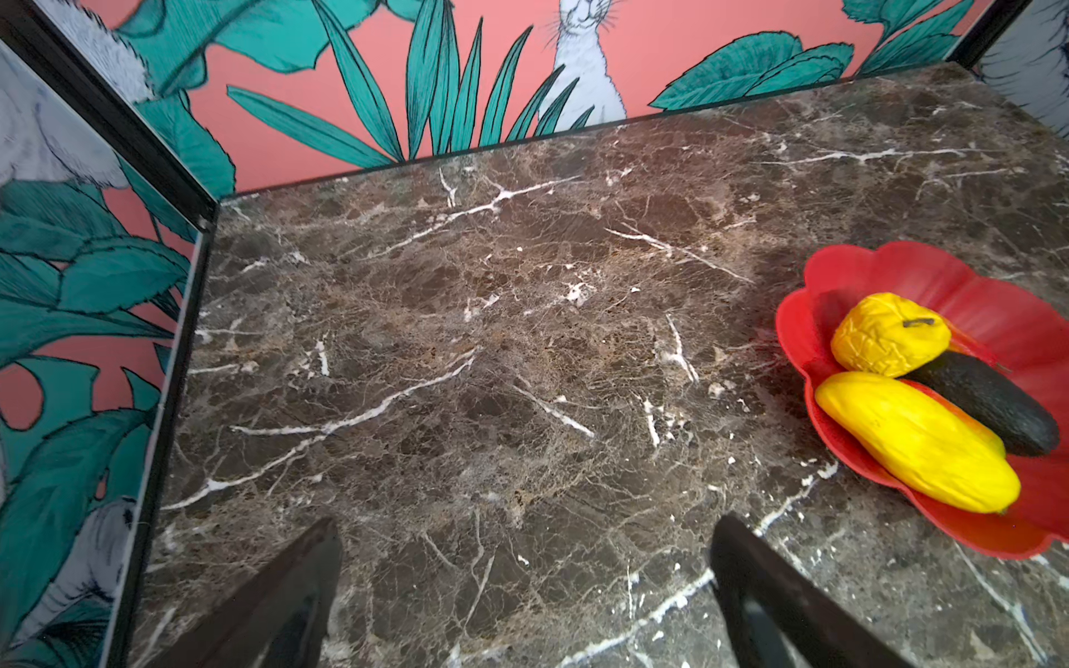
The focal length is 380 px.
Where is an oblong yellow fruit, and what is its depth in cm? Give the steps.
Location: (926, 446)
Edges: (893, 474), (944, 407)
Size in pixels = √((944 − 893)² + (474 − 407)²) = 84 px
Real size ≈ 5.7 cm
Depth = focal length × real size / size in pixels = 380 × 5.7 / 84 = 25.8 cm
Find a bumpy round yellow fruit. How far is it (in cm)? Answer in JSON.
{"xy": [888, 337], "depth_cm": 30.2}
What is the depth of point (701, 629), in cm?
26.7
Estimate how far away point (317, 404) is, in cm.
35.2
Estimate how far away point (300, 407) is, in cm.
35.2
